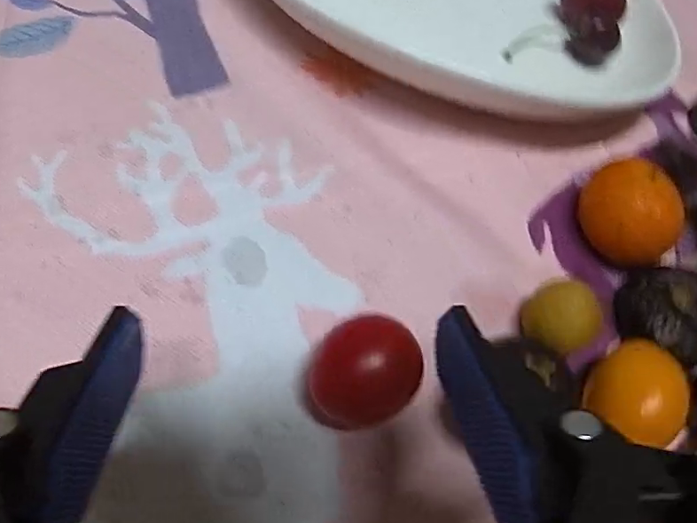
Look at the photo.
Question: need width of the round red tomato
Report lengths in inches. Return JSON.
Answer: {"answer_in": 1.2}

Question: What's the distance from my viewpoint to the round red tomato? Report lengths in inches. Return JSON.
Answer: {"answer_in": 5.1}

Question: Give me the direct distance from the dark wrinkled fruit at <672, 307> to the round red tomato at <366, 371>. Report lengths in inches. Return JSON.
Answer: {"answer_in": 4.5}

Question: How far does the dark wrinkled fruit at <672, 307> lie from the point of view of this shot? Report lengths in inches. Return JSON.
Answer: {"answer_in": 5.9}

